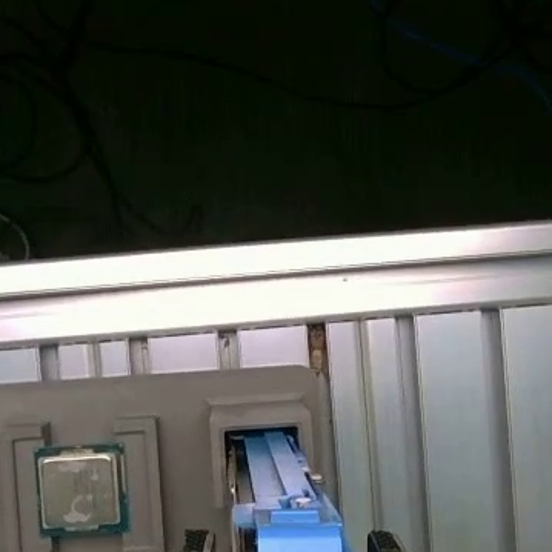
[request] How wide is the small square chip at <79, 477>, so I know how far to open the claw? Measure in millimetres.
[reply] About 35 mm.
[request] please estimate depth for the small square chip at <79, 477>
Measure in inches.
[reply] About 9.8 in.
